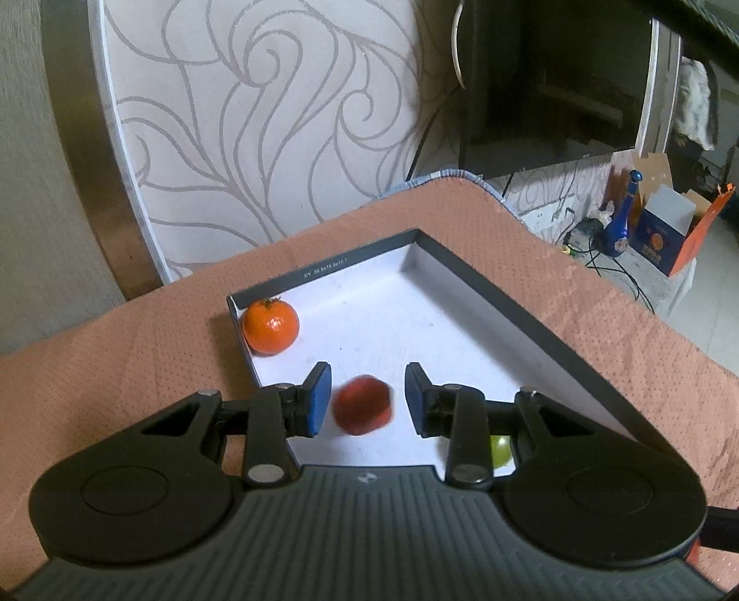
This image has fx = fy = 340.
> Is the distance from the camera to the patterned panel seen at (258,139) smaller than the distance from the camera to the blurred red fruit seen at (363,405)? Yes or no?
no
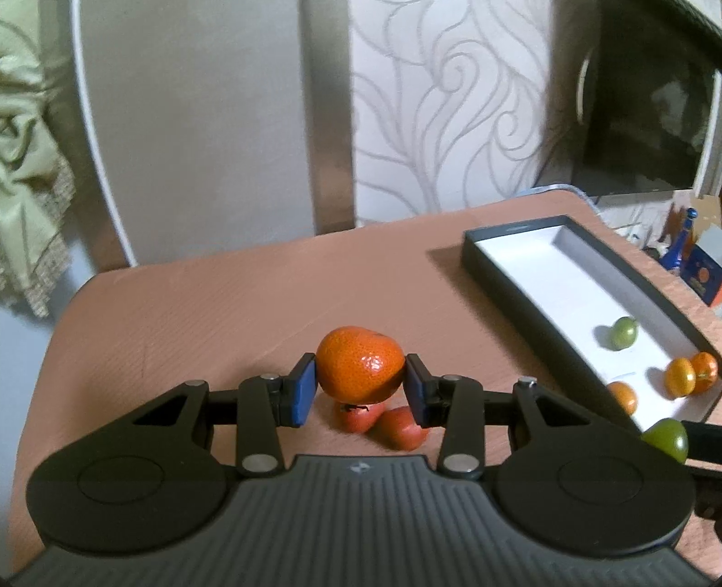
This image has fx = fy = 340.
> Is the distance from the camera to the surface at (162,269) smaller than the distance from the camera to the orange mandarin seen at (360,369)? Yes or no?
no
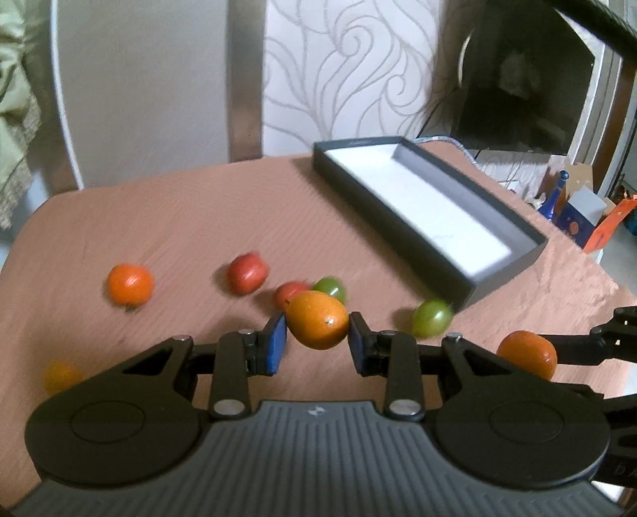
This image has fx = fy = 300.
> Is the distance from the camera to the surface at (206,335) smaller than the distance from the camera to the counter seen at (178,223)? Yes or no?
yes
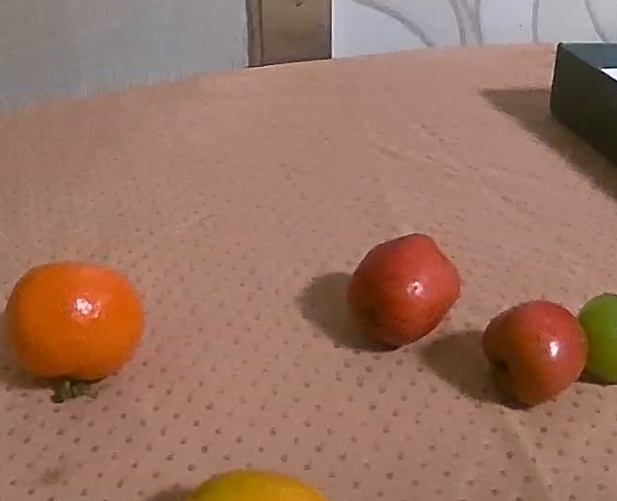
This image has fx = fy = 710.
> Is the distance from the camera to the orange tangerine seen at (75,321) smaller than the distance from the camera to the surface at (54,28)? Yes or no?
yes
